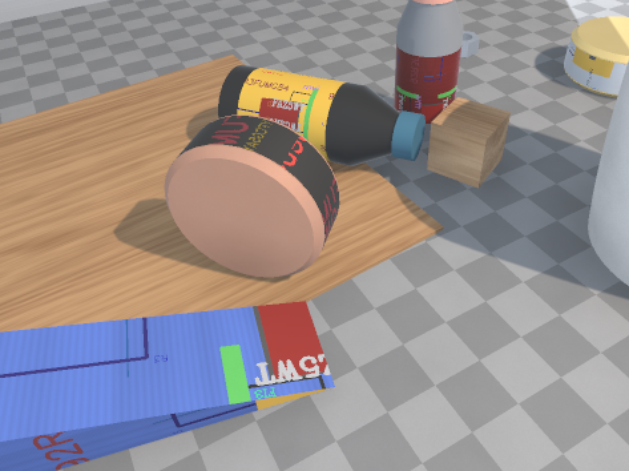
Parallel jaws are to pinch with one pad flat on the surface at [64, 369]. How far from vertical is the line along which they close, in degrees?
13
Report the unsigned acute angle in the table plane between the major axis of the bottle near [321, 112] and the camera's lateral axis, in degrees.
25
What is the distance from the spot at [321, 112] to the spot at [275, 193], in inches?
4.2
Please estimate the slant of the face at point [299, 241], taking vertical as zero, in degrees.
0
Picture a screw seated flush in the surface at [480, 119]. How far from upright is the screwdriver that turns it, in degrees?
0
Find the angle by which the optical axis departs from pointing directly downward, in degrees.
47
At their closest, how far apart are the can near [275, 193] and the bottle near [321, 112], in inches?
2.4
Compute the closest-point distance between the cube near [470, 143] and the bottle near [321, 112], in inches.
0.2
